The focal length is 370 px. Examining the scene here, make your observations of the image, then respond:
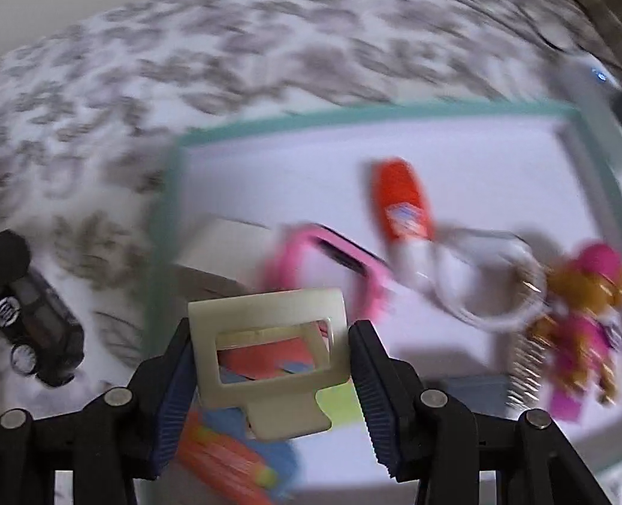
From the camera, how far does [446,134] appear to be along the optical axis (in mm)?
230

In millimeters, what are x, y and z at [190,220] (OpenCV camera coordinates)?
(-77, -20, 227)

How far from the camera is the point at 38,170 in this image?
271mm

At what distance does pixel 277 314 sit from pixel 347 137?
158 mm

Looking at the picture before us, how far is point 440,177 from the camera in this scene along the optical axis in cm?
22.1

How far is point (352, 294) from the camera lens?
19.8 centimetres

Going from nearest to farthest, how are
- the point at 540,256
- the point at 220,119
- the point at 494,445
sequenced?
the point at 494,445
the point at 540,256
the point at 220,119

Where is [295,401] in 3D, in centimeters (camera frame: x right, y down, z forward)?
(-0.4, 4.6, 10.7)

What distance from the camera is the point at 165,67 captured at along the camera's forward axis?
0.299 metres

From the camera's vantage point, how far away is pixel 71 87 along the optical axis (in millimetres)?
315

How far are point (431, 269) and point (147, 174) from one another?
0.674 feet

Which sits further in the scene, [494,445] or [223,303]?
[223,303]

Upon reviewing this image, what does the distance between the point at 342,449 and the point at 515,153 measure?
0.706ft

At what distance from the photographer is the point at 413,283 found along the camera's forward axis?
0.189 m

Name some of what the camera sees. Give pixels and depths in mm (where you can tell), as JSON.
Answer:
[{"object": "cream plastic clip", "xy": [271, 348]}, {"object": "black car", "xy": [44, 324]}, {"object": "white ring", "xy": [487, 282]}, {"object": "green-rimmed white tray", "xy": [561, 193], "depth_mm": 208}, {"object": "orange glue bottle", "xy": [403, 198], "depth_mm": 196}]

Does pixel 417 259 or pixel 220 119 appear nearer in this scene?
pixel 417 259

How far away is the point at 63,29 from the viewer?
1.289ft

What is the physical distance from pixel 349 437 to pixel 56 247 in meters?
0.245
